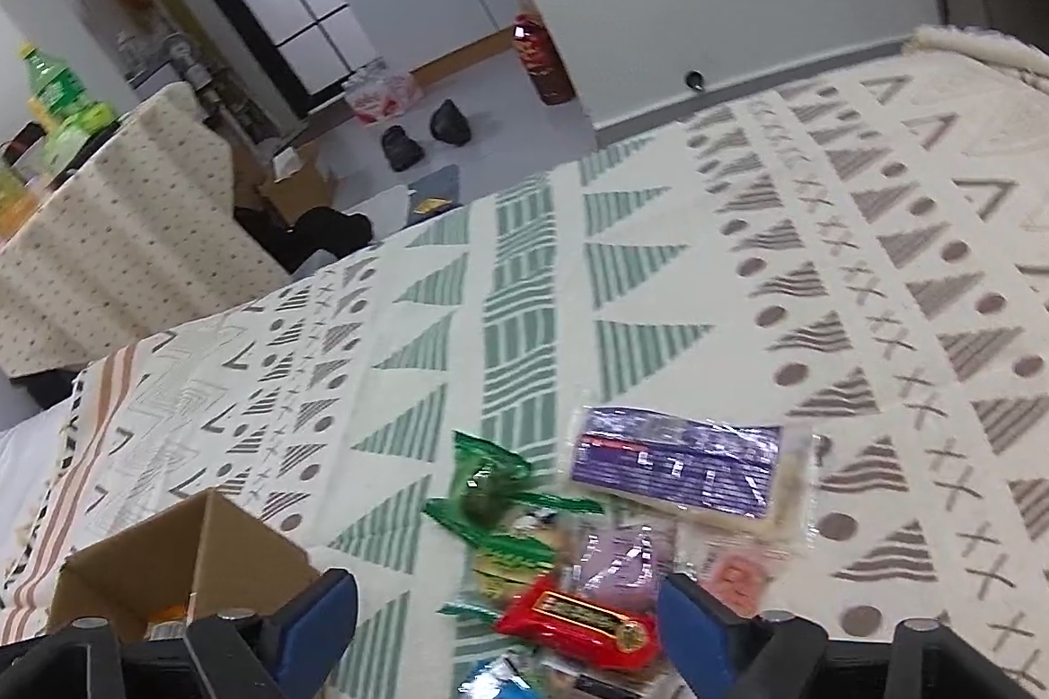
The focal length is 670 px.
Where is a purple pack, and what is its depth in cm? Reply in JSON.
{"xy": [674, 462], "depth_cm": 30.0}
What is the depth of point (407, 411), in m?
0.464
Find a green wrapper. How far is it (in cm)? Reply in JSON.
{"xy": [485, 493], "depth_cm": 34.7}
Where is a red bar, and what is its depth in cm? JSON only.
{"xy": [575, 623], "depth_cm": 26.0}
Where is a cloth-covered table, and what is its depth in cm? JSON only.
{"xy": [118, 250], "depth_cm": 85.1}
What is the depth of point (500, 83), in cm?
212.8
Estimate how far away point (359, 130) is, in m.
2.506
